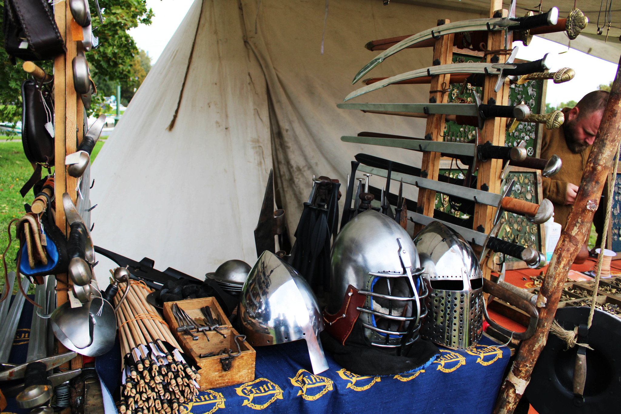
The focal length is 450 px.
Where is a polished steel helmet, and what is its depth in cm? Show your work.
Location: (379, 279)
Opposite edges: (359, 213), (399, 345)
Apparent span = sqrt((399 - 359)^2 + (345 - 213)^2) = 138 px
True span: about 35.7 cm
Depth = focal length * true span / apparent span = 450 * 35.7 / 138 = 116.4 cm
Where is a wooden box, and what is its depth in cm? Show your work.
Location: (213, 345)
Opposite edges: (177, 302), (241, 383)
Apparent span = sqrt((241 - 177)^2 + (383 - 302)^2) = 103 px
True span: about 24.2 cm
Depth = focal length * true span / apparent span = 450 * 24.2 / 103 = 105.7 cm
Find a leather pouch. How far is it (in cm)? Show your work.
Location: (37, 129)
Opposite edges: (27, 192), (33, 81)
Apparent span = sqrt((33 - 27)^2 + (192 - 81)^2) = 111 px
True span: about 24.4 cm
Depth = focal length * true span / apparent span = 450 * 24.4 / 111 = 98.9 cm
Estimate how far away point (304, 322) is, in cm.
109.6
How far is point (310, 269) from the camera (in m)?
1.429
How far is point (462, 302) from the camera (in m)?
1.207
